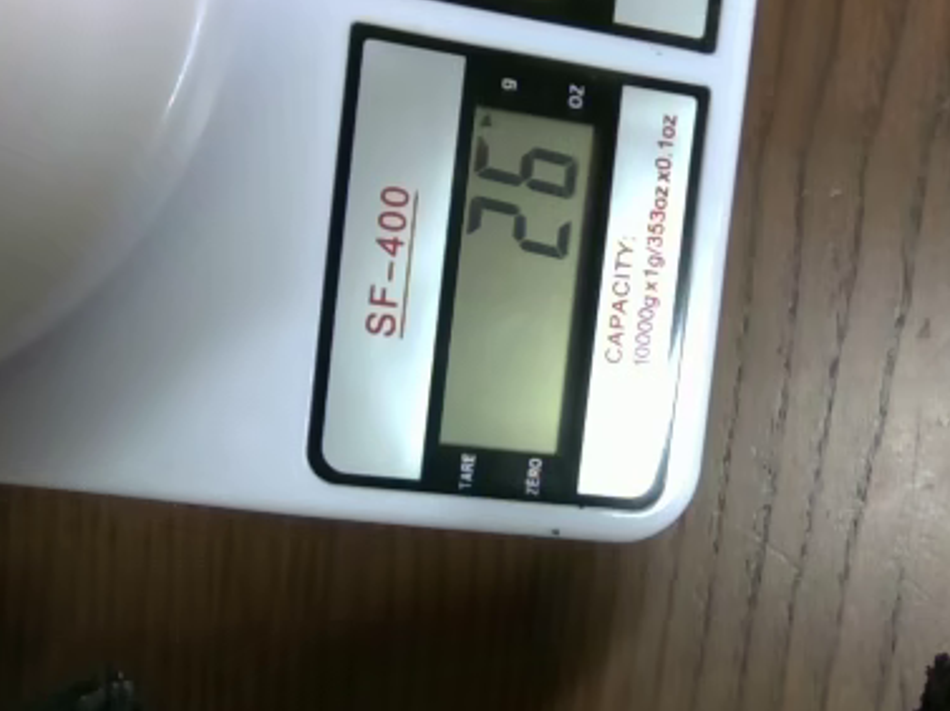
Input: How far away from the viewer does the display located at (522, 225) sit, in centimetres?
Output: 12.7
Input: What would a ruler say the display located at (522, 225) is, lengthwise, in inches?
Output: 2.0
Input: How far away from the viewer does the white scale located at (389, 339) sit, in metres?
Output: 0.125
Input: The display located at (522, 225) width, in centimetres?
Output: 1.9
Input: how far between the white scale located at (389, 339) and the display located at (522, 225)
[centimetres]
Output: 2.7
